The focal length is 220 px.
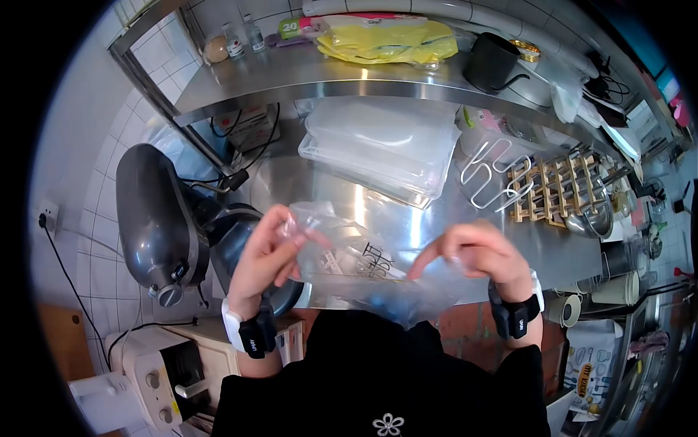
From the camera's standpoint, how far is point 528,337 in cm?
24.1

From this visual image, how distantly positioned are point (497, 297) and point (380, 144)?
40.1 centimetres

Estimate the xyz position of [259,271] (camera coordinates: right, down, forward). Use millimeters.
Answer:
(-116, 44, 214)

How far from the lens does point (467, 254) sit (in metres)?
0.182

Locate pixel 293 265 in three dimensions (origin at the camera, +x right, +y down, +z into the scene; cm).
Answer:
(-9.0, 4.3, 25.7)

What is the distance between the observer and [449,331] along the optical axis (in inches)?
48.69

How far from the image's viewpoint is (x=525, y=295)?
22.8 cm

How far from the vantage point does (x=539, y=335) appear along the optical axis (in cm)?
24.8

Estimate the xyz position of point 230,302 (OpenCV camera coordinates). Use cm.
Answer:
(-17.0, 8.9, 22.6)

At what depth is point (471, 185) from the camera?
616mm

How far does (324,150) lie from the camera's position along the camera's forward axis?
50.5 centimetres

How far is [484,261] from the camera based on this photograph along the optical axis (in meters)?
0.176

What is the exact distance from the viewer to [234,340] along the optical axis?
234mm
